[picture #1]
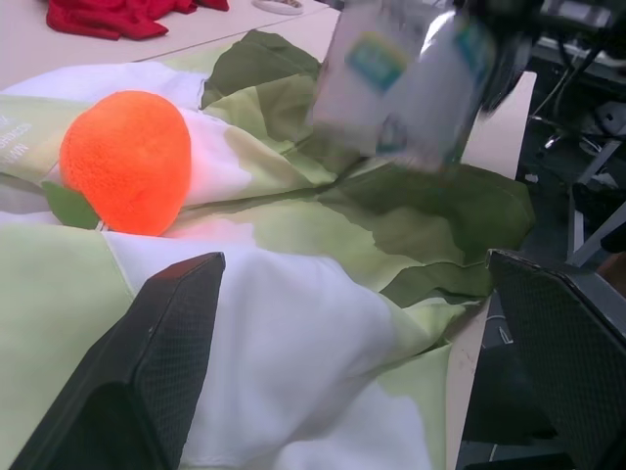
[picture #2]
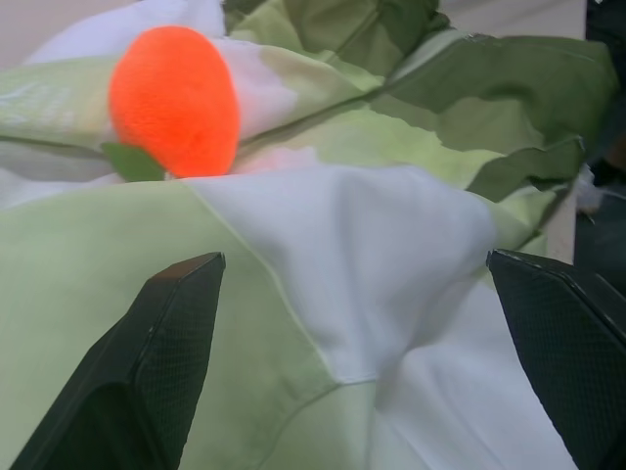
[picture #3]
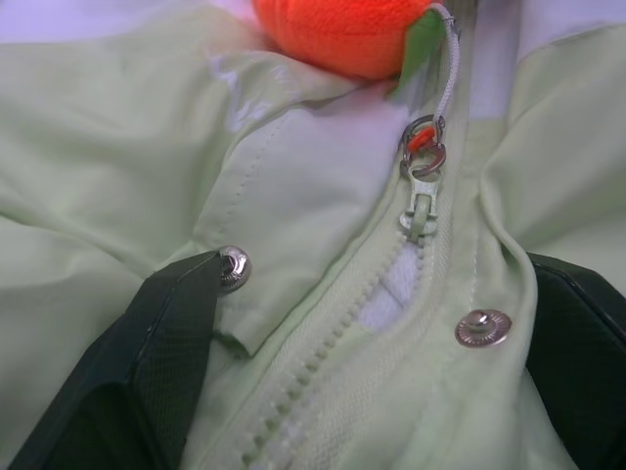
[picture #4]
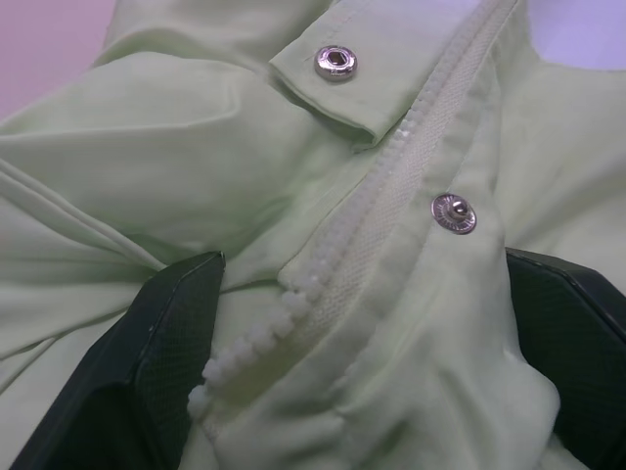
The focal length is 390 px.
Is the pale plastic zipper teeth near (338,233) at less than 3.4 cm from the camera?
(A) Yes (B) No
B
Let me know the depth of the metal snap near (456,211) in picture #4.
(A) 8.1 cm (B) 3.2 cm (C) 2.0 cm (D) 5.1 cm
A
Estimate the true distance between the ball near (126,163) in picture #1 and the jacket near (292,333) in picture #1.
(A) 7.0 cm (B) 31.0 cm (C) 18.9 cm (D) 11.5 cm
D
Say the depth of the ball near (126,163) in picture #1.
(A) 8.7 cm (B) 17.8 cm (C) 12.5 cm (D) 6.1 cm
B
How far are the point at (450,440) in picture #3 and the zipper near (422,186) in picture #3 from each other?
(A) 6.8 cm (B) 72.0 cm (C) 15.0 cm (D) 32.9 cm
A
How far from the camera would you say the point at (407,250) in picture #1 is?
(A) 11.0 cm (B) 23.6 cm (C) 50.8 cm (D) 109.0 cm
B
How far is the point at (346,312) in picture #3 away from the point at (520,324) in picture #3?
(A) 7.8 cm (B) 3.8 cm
B
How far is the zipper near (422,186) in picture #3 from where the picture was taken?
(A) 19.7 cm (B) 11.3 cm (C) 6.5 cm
B
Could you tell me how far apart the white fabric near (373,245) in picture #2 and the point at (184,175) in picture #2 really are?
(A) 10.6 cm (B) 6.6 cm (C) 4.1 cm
A
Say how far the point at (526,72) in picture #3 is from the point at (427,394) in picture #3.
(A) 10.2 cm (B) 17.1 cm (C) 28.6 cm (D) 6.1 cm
A
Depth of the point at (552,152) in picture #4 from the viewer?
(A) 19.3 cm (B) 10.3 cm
B
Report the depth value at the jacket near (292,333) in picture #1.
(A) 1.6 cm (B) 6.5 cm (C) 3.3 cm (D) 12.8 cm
D
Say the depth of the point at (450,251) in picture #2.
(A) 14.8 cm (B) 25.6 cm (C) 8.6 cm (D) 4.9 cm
A
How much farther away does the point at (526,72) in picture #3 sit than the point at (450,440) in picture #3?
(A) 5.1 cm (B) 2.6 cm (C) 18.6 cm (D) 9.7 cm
A
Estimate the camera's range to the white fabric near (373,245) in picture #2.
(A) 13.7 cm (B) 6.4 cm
A
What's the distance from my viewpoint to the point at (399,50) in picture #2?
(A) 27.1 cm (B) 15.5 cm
A
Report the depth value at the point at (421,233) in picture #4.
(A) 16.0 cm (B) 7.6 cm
B
